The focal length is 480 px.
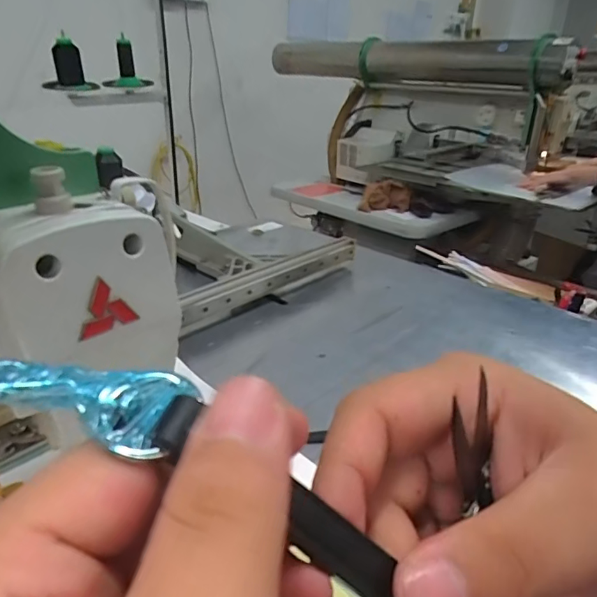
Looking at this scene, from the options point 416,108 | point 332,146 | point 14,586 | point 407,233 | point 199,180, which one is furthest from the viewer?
point 199,180

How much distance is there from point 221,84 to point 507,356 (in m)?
1.99

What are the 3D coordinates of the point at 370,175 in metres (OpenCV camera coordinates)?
(0.273, -0.470, 1.845)

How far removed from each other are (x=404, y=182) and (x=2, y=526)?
5.656ft

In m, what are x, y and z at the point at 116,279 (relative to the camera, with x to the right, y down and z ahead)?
(-0.110, -0.011, 0.292)

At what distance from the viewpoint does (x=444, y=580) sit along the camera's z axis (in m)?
0.12

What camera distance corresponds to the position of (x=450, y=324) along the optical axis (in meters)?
0.70

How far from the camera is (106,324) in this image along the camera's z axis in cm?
29.3

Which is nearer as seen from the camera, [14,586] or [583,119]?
[14,586]

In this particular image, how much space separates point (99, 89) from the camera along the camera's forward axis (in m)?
1.01

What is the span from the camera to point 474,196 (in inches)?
60.27

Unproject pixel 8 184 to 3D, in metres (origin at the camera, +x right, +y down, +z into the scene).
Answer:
(-0.175, -0.069, 0.292)

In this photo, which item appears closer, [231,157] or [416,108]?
[416,108]

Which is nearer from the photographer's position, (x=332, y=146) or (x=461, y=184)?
(x=461, y=184)

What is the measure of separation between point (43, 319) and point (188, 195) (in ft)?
7.04

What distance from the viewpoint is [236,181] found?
2307 millimetres

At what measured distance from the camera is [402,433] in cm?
14.1

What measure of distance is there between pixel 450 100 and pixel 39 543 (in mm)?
1859

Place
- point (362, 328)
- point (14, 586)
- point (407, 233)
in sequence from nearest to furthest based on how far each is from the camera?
point (14, 586), point (362, 328), point (407, 233)

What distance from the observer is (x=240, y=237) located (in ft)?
3.43

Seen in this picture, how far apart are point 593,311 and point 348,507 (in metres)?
1.23

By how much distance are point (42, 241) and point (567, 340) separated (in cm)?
65.4

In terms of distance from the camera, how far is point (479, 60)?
4.762 feet
